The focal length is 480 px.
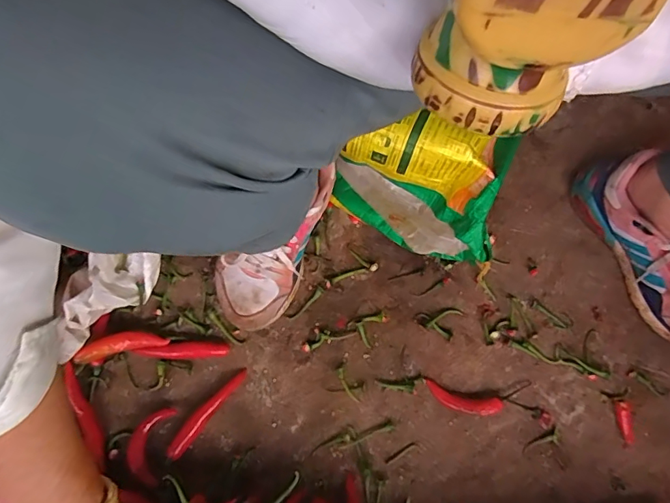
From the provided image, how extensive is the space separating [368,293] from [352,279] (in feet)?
0.082

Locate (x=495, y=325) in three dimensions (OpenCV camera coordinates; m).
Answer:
(0.189, 0.087, 0.566)

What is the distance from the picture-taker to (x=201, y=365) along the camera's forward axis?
547mm

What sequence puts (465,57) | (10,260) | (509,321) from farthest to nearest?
1. (509,321)
2. (10,260)
3. (465,57)

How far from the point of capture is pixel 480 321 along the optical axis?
0.568m

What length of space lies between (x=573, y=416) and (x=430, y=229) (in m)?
0.265

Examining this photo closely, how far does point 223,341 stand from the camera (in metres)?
0.554

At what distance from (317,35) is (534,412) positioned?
19.94 inches

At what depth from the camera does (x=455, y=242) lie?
0.519m

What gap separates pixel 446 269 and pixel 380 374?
0.485ft

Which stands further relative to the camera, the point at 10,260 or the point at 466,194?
the point at 466,194

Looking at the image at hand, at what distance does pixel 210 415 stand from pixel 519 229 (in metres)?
0.428

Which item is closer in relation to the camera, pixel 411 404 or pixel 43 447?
pixel 43 447

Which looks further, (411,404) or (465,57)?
(411,404)

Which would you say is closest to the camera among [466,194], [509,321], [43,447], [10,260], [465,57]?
[465,57]

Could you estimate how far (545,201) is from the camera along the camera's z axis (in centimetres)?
61.3

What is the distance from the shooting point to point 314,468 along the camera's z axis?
0.518 meters

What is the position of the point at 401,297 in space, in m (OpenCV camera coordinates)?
(0.079, 0.055, 0.575)

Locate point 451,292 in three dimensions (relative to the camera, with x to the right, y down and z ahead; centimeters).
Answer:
(14.0, 4.9, 57.9)

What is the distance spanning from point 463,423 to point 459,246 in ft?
0.650

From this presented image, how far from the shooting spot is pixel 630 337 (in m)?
0.563

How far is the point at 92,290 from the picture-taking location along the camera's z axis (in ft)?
1.567

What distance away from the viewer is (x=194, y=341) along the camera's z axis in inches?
21.45
